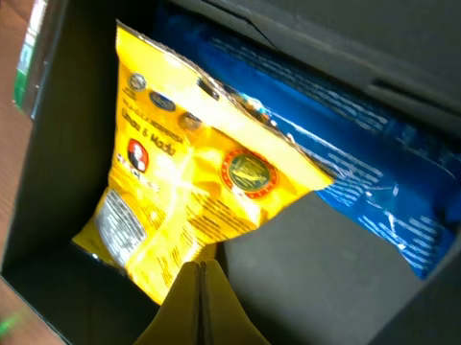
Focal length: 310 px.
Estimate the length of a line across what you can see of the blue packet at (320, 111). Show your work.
Real size: about 13.9 cm
Edges: (212, 25), (460, 223)
Apparent size = sqrt((460 - 212)^2 + (223 - 25)^2) = 317 px
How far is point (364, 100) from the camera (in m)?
0.133
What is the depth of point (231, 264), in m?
0.199
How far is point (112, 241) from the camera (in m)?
0.198
